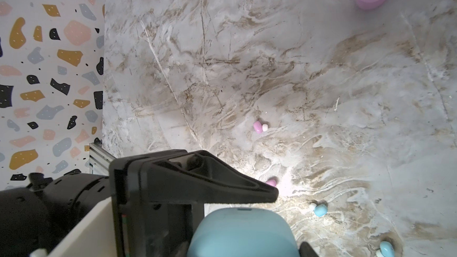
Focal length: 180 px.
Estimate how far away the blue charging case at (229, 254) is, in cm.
9.0
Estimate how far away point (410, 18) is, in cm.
21.4
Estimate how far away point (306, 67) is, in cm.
27.2
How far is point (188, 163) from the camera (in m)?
0.136
